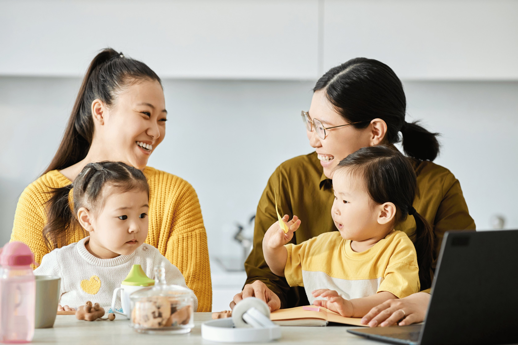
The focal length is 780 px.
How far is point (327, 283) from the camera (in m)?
1.758
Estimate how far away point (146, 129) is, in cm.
214.1
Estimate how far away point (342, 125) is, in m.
2.012
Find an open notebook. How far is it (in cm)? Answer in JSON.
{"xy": [310, 317], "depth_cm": 143.6}
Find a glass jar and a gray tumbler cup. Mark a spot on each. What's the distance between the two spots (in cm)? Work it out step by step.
Glass jar: at (162, 307), depth ~ 131.3 cm
Gray tumbler cup: at (46, 300), depth ~ 138.7 cm
Offset in the image plane ~ 21.6 cm
Depth offset = 138.7 - 131.3 = 7.4 cm
Distance = sqrt(offset in the image plane**2 + depth offset**2) = sqrt(21.6**2 + 7.4**2) = 22.8 cm
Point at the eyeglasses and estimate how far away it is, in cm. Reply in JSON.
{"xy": [318, 124], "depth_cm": 202.8}
